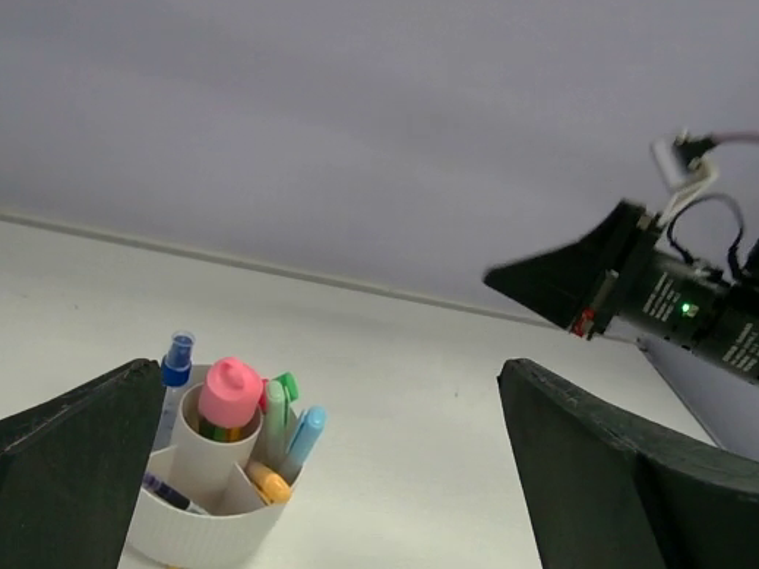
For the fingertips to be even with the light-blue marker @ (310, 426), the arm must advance 11.4 cm.
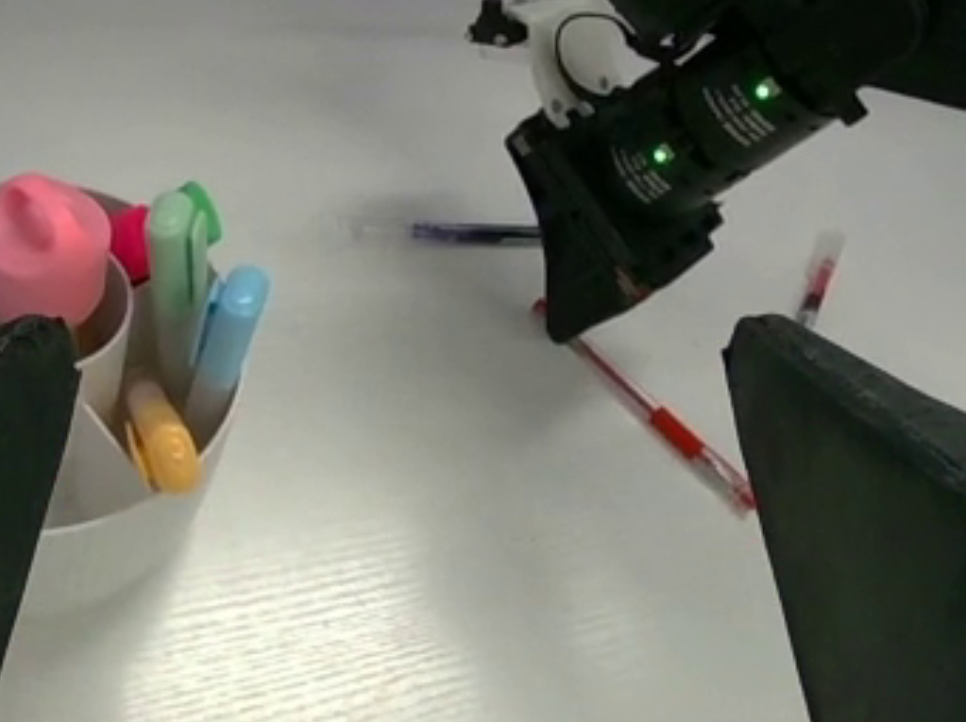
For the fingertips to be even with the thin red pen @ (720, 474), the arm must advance 16.3 cm.
